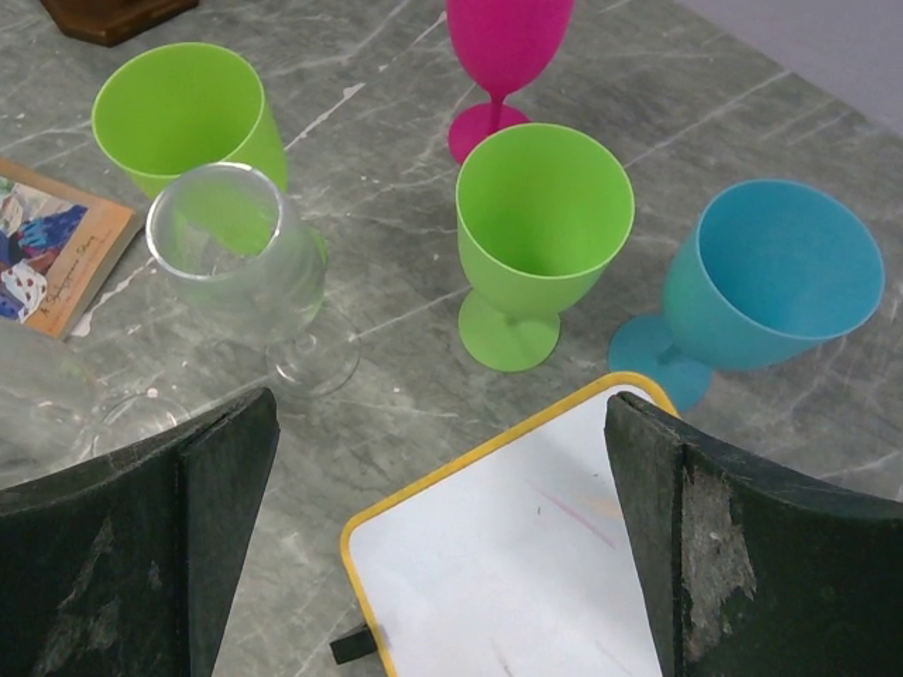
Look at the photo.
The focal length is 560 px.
Straight-line range from the fingertips to the lime green goblet at <543, 196>: 187 mm.
Moving straight along its axis, the tool tip reaches the level of the pink goblet at <505, 41> after 261 mm.
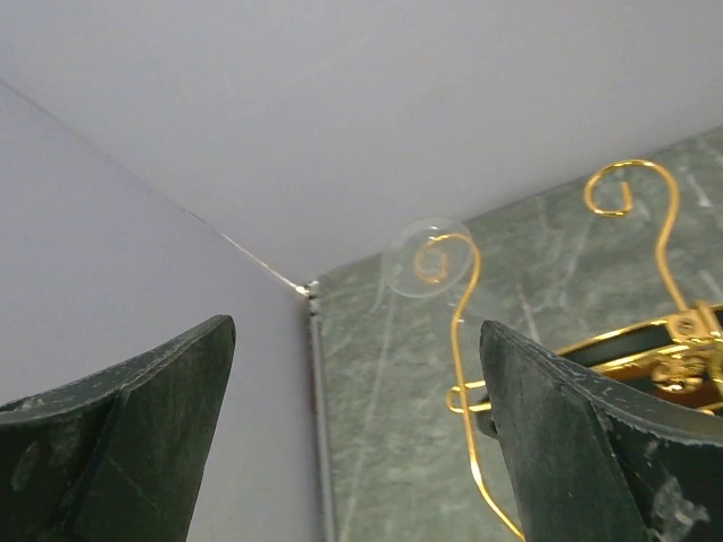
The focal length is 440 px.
Straight-line range from the fingertips to the gold hook at <433, 279>: 176 mm.
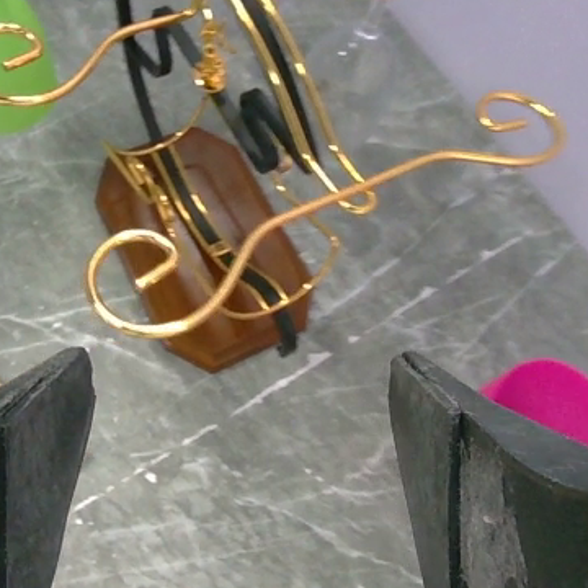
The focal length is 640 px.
Straight-line range from the fingertips to the gold hook at <175, 329>: 93 mm.
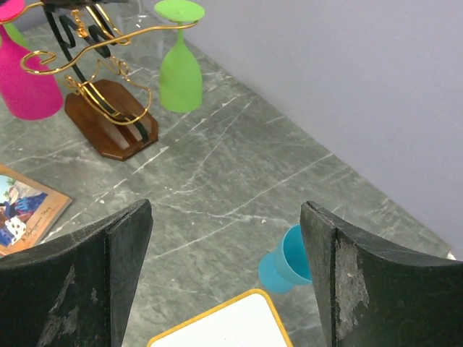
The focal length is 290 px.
Straight-line range from the fingertips to the whiteboard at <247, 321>: 289 mm.
